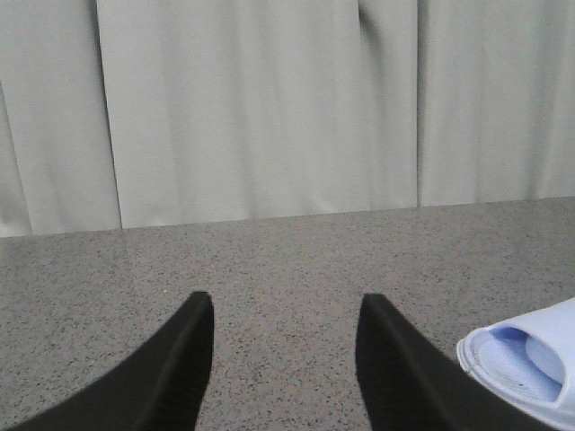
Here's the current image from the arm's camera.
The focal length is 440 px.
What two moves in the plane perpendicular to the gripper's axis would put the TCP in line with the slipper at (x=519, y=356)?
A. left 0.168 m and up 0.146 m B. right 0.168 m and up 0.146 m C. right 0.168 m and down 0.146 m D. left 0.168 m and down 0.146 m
C.
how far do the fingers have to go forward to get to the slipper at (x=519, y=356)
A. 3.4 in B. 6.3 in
B.
